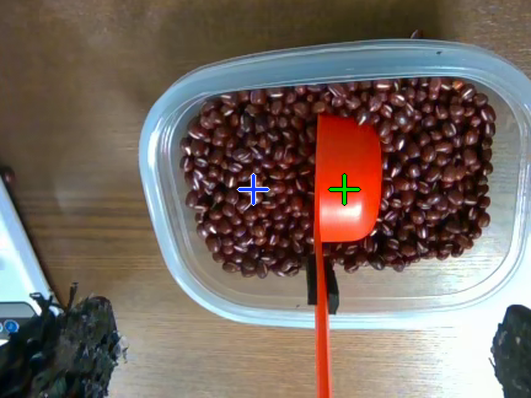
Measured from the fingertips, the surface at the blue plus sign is 94 mm away.
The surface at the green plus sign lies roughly 77 mm from the fingertips.
